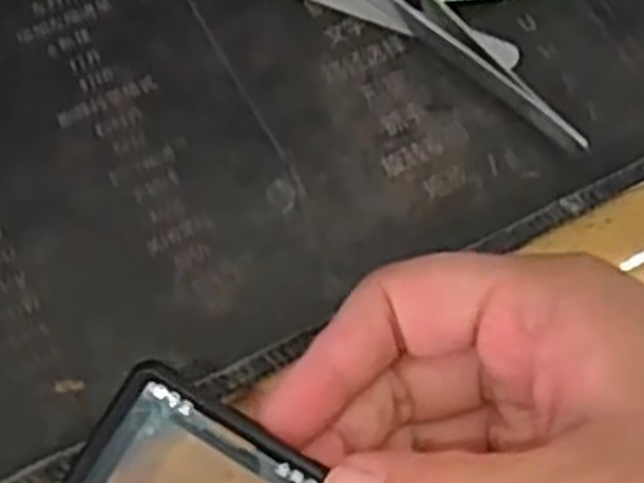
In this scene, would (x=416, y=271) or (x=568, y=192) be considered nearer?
(x=416, y=271)

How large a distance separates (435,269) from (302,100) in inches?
3.40

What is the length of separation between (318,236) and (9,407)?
0.092m

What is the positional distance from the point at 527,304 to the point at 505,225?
69mm

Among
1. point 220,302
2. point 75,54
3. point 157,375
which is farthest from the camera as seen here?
point 75,54

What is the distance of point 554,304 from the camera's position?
21.9cm

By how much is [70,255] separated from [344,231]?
0.075 m

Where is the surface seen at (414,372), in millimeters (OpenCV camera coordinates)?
(22, 31, 250)

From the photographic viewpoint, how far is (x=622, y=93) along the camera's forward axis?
0.306 m

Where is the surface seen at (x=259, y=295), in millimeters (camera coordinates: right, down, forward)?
(-17, 14, 279)

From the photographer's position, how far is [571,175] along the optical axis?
294 millimetres

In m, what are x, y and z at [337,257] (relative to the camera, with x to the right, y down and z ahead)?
(0.004, 0.004, 0.283)

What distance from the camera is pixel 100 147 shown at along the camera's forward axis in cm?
29.4

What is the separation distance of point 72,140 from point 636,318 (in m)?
0.164

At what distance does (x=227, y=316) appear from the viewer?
276 mm

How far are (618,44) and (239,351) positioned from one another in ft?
0.483

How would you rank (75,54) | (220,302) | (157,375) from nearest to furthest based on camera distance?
(157,375) → (220,302) → (75,54)

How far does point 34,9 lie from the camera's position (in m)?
0.310

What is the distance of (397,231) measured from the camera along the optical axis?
0.286 metres

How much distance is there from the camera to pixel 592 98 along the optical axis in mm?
305

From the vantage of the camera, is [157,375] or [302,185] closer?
[157,375]

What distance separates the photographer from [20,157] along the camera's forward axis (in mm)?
293
